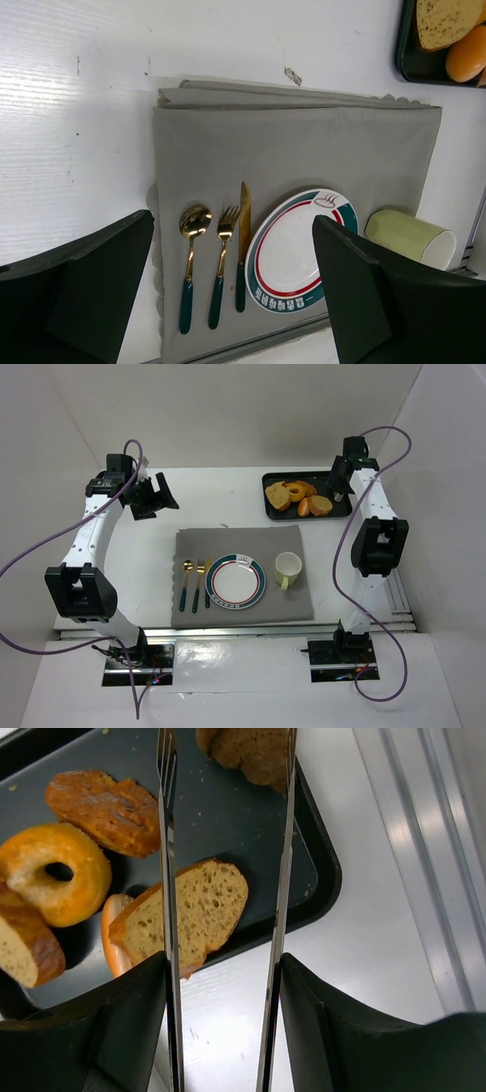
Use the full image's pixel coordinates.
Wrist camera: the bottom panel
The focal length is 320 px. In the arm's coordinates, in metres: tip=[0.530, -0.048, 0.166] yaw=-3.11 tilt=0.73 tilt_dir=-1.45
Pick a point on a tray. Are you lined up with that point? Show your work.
Tray: at (212, 824)
Going straight down, the gripper lands at: (243, 917)
Error right in the picture ≈ -0.026 m
Error up in the picture ≈ 0.083 m
Picture right, in the arm's axes = (cos(yaw), sin(yaw)) = (cos(-3.11), sin(-3.11)) = (-1.000, -0.032)
Picture up, in the arm's axes = (-sin(yaw), cos(yaw)) = (0.032, -1.000)
Move = error right × picture right + error up × picture up = -0.026 × (-1.000, -0.032) + 0.083 × (0.032, -1.000) = (0.029, -0.082) m
Goal = tip + move = (0.530, -0.048) + (0.029, -0.082) = (0.559, -0.130) m
Distance to move = √(0.029² + (-0.082)²) = 0.087 m
Lined up (within 0.02 m)? 0.087 ≥ 0.02, so no
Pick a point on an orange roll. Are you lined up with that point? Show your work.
Orange roll: at (111, 929)
Going straight down, the gripper lands at: (243, 917)
Error right in the picture ≈ -0.094 m
Error up in the picture ≈ -0.001 m
Picture right, in the arm's axes = (cos(yaw), sin(yaw)) = (cos(-3.11), sin(-3.11)) = (-1.000, -0.032)
Picture up, in the arm's axes = (-sin(yaw), cos(yaw)) = (0.032, -1.000)
Move = error right × picture right + error up × picture up = -0.094 × (-1.000, -0.032) + (-0.001) × (0.032, -1.000) = (0.094, 0.004) m
Goal = tip + move = (0.530, -0.048) + (0.094, 0.004) = (0.624, -0.044) m
Distance to move = √(0.094² + 0.004²) = 0.094 m
Lined up (within 0.02 m)? 0.094 ≥ 0.02, so no
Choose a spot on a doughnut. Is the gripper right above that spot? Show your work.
Doughnut: at (88, 893)
Going straight down, the gripper lands at: (243, 917)
Error right in the picture ≈ -0.124 m
Error up in the picture ≈ 0.025 m
Picture right, in the arm's axes = (cos(yaw), sin(yaw)) = (cos(-3.11), sin(-3.11)) = (-1.000, -0.032)
Picture up, in the arm's axes = (-sin(yaw), cos(yaw)) = (0.032, -1.000)
Move = error right × picture right + error up × picture up = -0.124 × (-1.000, -0.032) + 0.025 × (0.032, -1.000) = (0.125, -0.021) m
Goal = tip + move = (0.530, -0.048) + (0.125, -0.021) = (0.655, -0.069) m
Distance to move = √(0.125² + (-0.021)²) = 0.127 m
Lined up (within 0.02 m)? 0.127 ≥ 0.02, so no
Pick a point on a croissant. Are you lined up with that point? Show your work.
Croissant: at (240, 752)
Going straight down, the gripper lands at: (243, 917)
Error right in the picture ≈ 0.001 m
Error up in the picture ≈ 0.128 m
Picture right, in the arm's axes = (cos(yaw), sin(yaw)) = (cos(-3.11), sin(-3.11)) = (-1.000, -0.032)
Picture up, in the arm's axes = (-sin(yaw), cos(yaw)) = (0.032, -1.000)
Move = error right × picture right + error up × picture up = 0.001 × (-1.000, -0.032) + 0.128 × (0.032, -1.000) = (0.003, -0.128) m
Goal = tip + move = (0.530, -0.048) + (0.003, -0.128) = (0.533, -0.176) m
Distance to move = √(0.003² + (-0.128)²) = 0.128 m
Lined up (within 0.02 m)? 0.128 ≥ 0.02, so no
